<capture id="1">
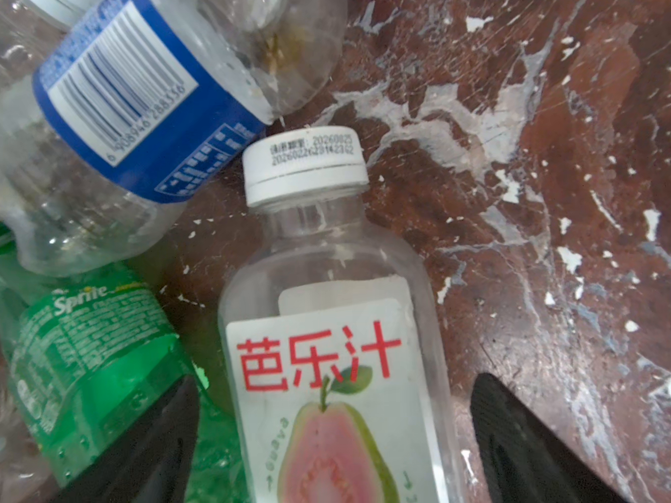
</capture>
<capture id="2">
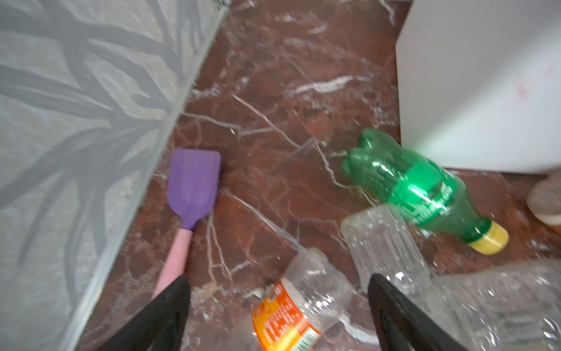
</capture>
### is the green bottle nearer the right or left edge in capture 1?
left

